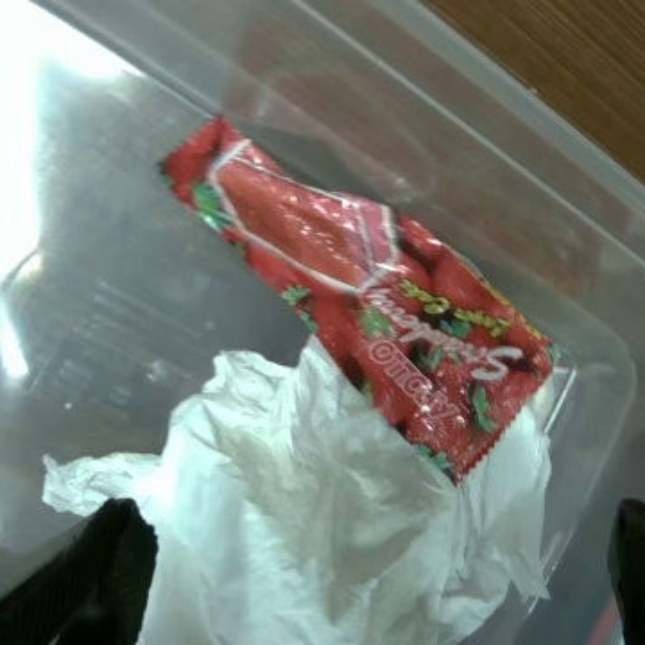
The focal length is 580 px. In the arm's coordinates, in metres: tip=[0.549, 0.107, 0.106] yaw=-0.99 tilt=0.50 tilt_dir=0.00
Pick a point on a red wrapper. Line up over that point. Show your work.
Red wrapper: at (427, 339)
Where the gripper would land: (301, 424)
Gap right in the image ≈ 0.041 m
Gap up in the image ≈ 0.024 m
Image right, in the arm's axes = (cos(yaw), sin(yaw)) = (cos(-0.99), sin(-0.99)) = (0.549, -0.836)
Image up, in the arm's axes = (-sin(yaw), cos(yaw)) = (0.836, 0.549)
Move = gap right × image right + gap up × image up = 0.041 × (0.549, -0.836) + 0.024 × (0.836, 0.549) = (0.043, -0.021) m
Goal = tip + move = (0.549, 0.107) + (0.043, -0.021) = (0.592, 0.086) m
Distance to move = √(0.043² + (-0.021)²) = 0.048 m
Lined up before moving (within 0.02 m)? 0.048 ≥ 0.02, so no
